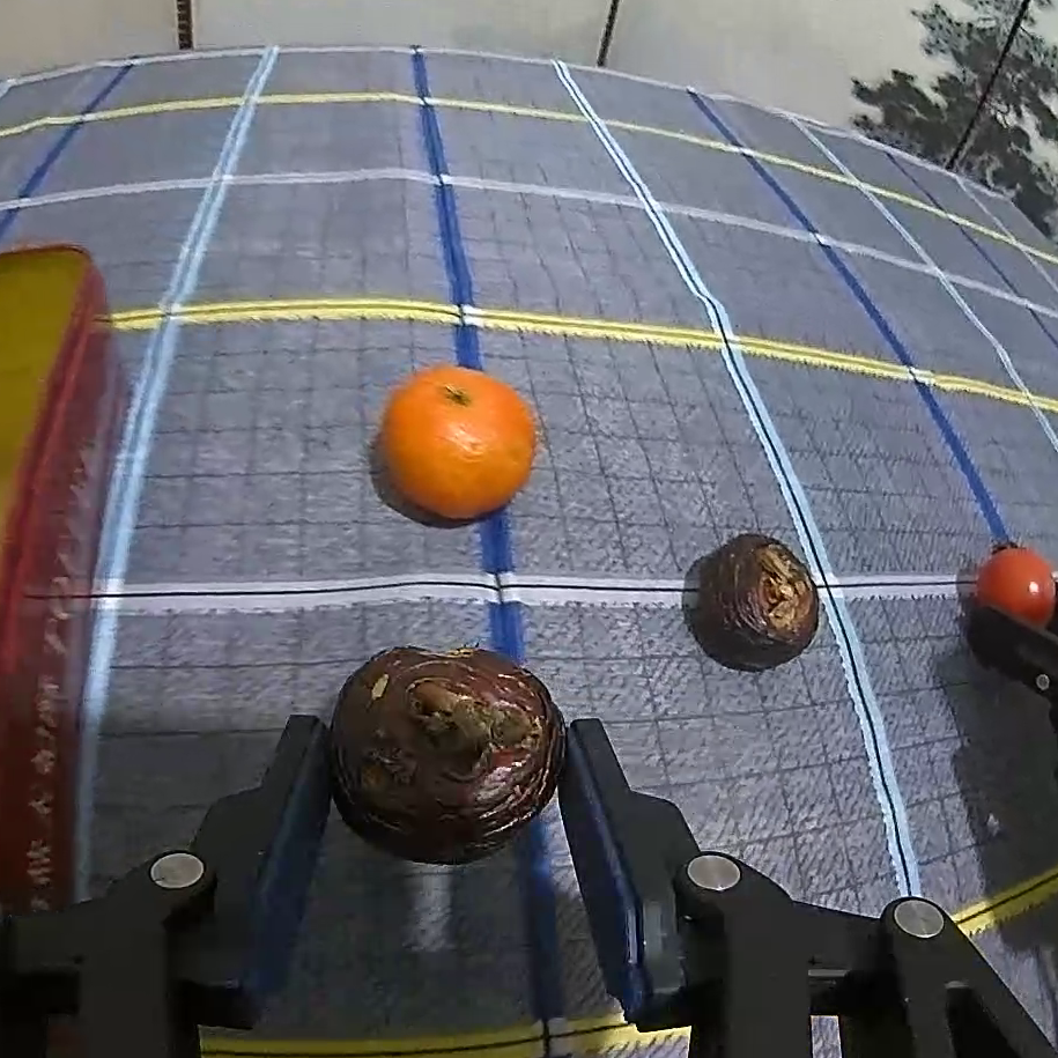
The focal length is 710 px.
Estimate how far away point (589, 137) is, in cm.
35.5
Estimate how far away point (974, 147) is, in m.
0.630
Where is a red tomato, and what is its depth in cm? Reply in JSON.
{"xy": [1019, 584], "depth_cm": 17.5}
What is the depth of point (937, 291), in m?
0.323
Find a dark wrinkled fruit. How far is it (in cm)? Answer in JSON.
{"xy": [448, 746], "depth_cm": 10.5}
